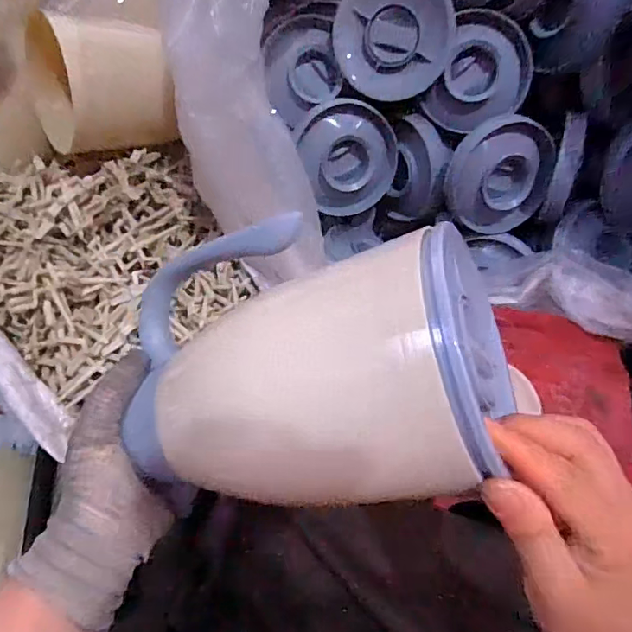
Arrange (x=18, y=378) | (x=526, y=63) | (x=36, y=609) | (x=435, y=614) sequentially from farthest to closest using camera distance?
(x=526, y=63) → (x=18, y=378) → (x=435, y=614) → (x=36, y=609)

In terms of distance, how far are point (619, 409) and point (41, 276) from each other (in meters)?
0.642

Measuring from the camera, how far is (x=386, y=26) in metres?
0.574

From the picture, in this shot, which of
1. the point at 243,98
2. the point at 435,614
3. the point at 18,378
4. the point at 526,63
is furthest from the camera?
the point at 526,63

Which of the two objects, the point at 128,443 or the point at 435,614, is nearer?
the point at 128,443

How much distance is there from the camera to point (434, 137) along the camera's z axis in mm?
612

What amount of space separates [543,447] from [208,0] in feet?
1.363

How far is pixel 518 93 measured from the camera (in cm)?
59.5

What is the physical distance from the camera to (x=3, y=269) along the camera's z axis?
0.590 meters

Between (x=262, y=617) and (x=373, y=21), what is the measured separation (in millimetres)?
615

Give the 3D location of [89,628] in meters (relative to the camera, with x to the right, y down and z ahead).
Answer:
(-0.130, 0.180, 0.294)

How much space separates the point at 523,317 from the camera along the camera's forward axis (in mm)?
554

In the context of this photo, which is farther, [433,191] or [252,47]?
[433,191]

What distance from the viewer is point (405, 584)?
407 mm

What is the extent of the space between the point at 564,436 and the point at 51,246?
1.886 ft

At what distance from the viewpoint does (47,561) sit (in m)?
0.286

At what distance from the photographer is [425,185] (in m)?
0.636

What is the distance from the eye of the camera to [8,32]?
1.986 feet

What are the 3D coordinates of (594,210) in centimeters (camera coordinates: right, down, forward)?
(34.8, -13.2, 60.8)

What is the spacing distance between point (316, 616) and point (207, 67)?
0.466 meters

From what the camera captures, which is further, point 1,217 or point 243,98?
point 1,217

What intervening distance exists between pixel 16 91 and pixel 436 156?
49.7cm

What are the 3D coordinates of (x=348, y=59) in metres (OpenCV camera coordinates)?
(0.039, -0.300, 0.583)
